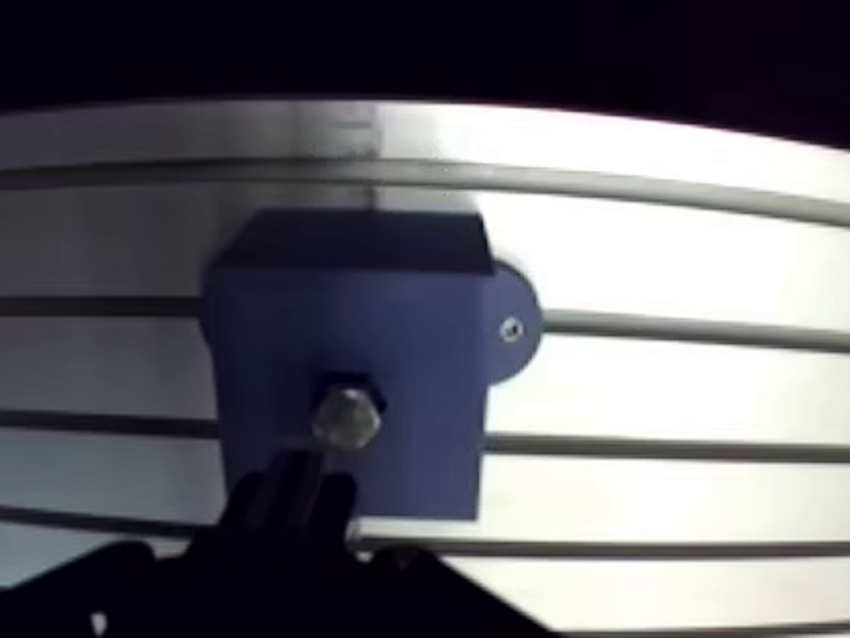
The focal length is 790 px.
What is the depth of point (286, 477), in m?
0.156
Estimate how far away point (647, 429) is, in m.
0.291
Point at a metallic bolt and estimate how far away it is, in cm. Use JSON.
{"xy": [347, 418], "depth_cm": 20.0}
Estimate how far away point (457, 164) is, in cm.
25.2
